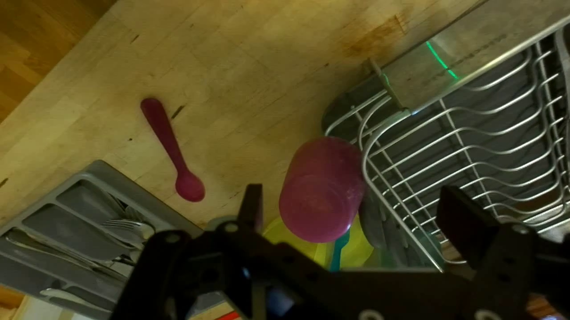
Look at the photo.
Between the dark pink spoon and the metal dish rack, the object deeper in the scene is the dark pink spoon.
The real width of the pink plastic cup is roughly 2.5 inches.
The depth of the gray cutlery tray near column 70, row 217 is 16.4 inches.
